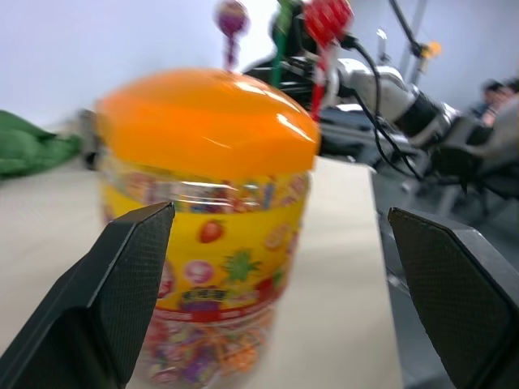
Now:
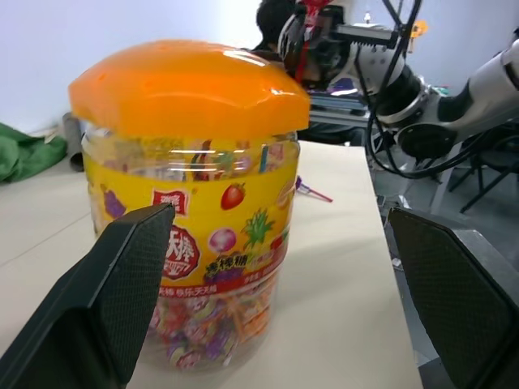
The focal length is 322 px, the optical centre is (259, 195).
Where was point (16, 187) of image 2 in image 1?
[29, 181]
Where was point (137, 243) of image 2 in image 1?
on the gripper
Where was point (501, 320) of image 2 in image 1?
on the gripper
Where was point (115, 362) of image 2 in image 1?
on the gripper
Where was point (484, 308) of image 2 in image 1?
on the gripper
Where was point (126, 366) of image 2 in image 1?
on the gripper
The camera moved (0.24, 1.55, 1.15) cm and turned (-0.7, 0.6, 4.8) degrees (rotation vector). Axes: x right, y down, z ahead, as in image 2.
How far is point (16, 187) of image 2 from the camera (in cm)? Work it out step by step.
Same point in image 1: (29, 181)
Lens distortion: small
Corrected for the turn = (29, 181) rotated by (0.7, -0.6, -4.8) degrees = (23, 197)
Shift in y = 197 - 187 = 10 px
Pixels from centre = 197 - 195 = 2 px
Depth = (focal length * move down - pixels from centre * move ahead) / shift = (322 * 1.55 - 2 * 1.15) / 10 = (499.1 - 2.3) / 10 = 496.8 / 10 = 49.7 cm
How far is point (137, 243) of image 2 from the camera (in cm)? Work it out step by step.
Same point in image 1: it moves with the camera, so can't triangulate
Depth ~ 7.2 cm
